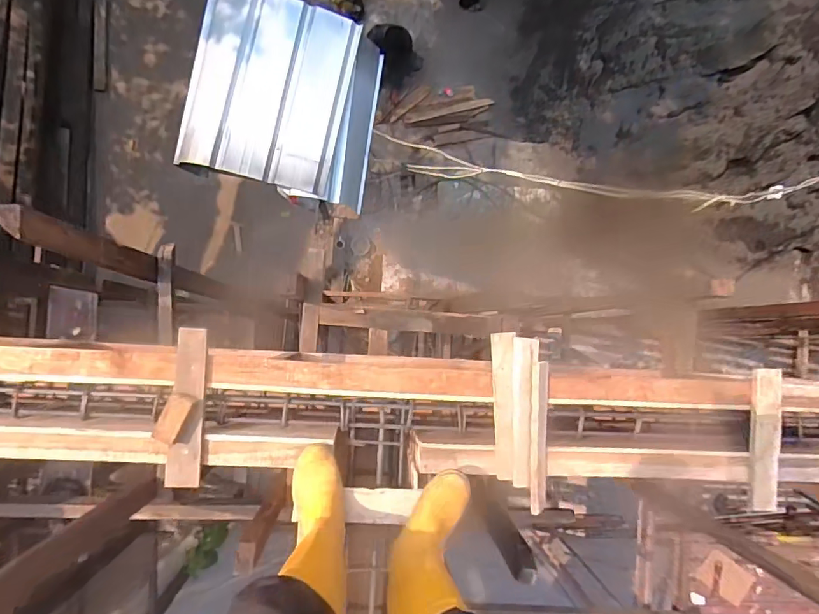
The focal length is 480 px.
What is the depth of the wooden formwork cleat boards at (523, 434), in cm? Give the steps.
Endpoints: (527, 337), (532, 514)
Real span ≈ 41.7 cm
Span in the image = √((532 - 527)² + (514 - 337)²) = 177 px
Depth = focal length · real span / span in the image = 480 · 41.7 / 177 = 113.1 cm
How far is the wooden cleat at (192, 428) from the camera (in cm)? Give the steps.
Endpoints: (192, 328), (181, 488)
Real span ≈ 36.0 cm
Span in the image = √((192 - 181)² + (488 - 328)²) = 160 px
Depth = focal length · real span / span in the image = 480 · 36.0 / 160 = 108.0 cm
